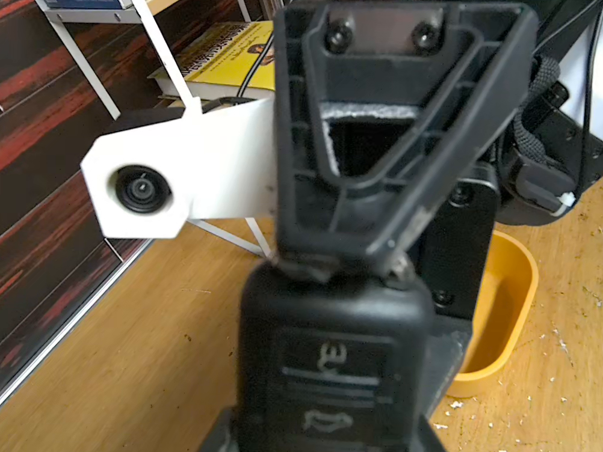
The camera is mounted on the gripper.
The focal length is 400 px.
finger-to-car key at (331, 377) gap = 0.030 m
